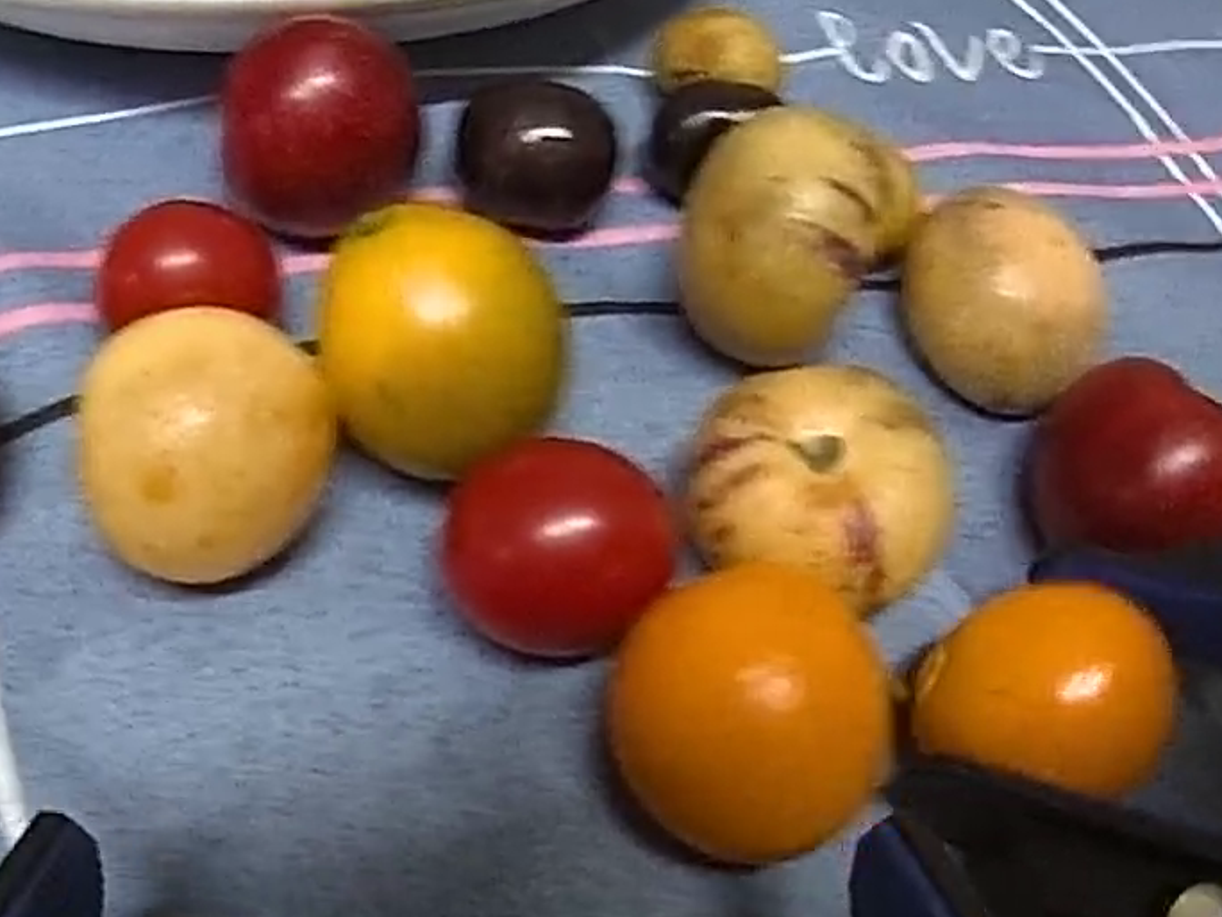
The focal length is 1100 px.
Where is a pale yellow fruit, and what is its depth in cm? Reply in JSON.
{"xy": [199, 413], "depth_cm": 14.2}
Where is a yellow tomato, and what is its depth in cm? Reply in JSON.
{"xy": [436, 324], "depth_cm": 15.1}
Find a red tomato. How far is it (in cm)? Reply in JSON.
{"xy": [556, 533], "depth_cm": 14.3}
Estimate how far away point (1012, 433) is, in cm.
19.1
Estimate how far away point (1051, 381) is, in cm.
18.1
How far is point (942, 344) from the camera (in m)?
0.186
